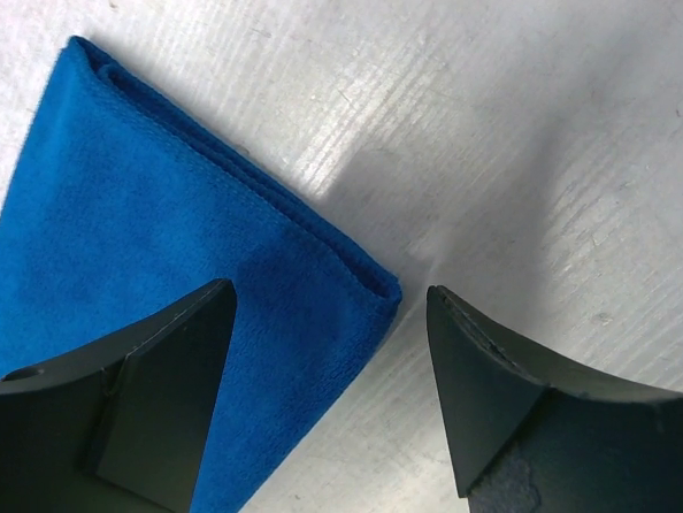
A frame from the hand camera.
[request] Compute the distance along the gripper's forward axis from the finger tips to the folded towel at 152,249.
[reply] In the gripper's forward direction, the gap from the tips to the folded towel at 152,249 measures 2.2 centimeters.
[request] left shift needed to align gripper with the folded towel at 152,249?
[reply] yes
